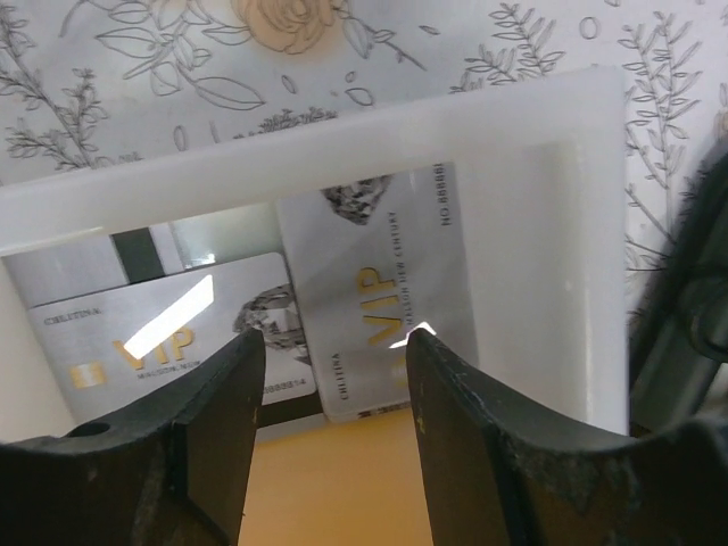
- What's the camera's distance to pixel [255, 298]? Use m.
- Roughly 0.166 m from the viewpoint.
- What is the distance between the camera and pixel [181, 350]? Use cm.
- It's roughly 16.9 cm from the lens.
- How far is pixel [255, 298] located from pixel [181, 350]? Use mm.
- I get 33 mm.
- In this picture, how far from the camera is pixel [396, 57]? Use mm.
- 151 mm, roughly.
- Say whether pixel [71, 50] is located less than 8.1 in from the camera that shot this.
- Yep.
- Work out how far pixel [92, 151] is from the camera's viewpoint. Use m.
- Estimated at 0.146 m.
